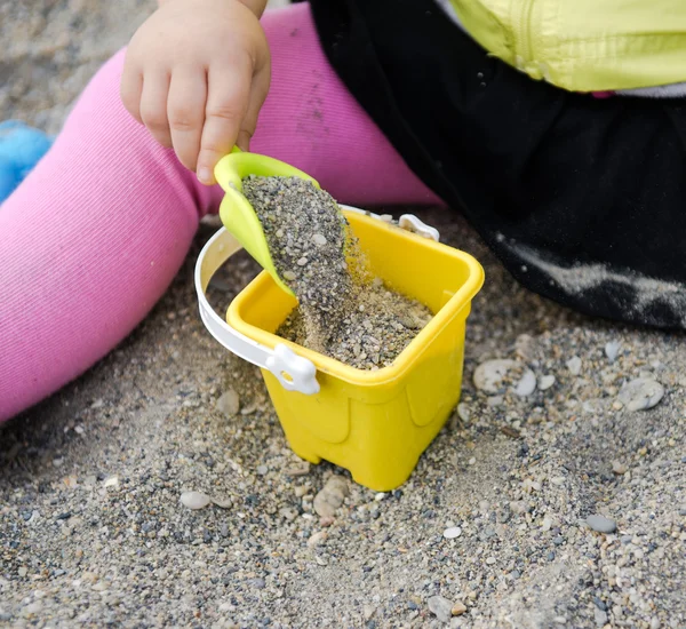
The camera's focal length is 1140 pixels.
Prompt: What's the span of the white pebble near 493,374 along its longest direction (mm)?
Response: 30 millimeters

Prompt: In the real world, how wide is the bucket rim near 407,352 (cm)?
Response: 12.6 centimeters

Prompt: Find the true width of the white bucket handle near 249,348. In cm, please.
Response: 12.9 centimeters

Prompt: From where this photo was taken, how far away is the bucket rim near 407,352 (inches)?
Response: 23.2 inches

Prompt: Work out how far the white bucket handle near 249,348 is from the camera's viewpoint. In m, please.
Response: 0.604 meters

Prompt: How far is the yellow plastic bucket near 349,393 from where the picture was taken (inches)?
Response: 23.7 inches

